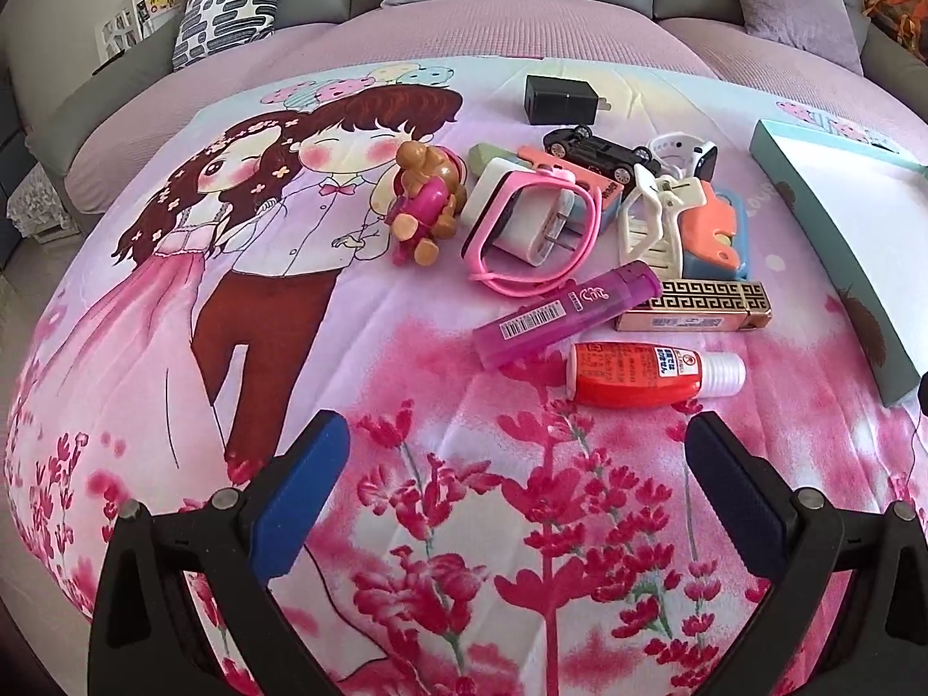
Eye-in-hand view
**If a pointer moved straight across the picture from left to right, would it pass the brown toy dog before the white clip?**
yes

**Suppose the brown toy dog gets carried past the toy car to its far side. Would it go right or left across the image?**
right

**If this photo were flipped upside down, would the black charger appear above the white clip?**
no

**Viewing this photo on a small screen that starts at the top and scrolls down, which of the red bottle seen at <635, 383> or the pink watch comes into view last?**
the red bottle

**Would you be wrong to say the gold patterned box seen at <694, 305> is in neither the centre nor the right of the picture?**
yes

